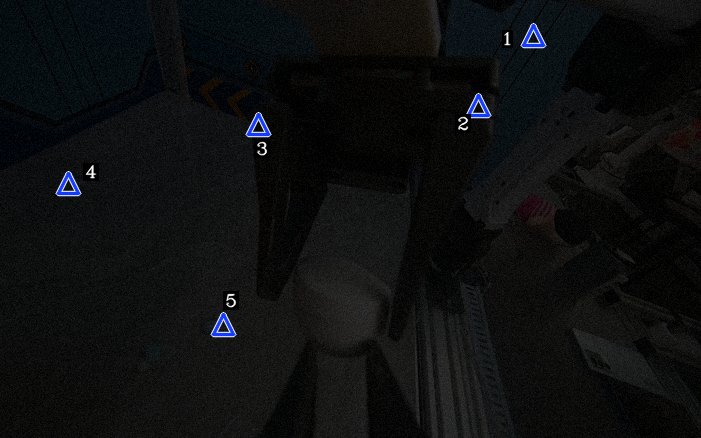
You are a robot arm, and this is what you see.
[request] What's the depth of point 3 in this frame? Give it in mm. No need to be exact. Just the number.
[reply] 107
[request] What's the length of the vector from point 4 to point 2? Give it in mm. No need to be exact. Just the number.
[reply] 593
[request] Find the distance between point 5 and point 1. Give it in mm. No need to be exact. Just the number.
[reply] 753
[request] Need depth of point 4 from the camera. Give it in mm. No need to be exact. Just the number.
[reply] 406
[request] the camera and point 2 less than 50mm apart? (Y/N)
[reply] N.
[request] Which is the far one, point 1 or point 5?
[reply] point 1
